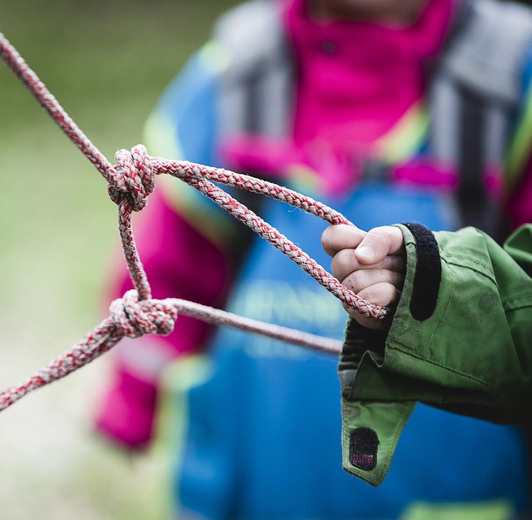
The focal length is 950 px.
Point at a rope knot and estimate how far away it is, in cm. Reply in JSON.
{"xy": [142, 315], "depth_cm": 58.8}
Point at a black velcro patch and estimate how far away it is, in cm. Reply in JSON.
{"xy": [424, 272], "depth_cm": 55.2}
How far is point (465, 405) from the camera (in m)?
0.592
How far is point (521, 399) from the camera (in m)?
0.589
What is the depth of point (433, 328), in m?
0.565
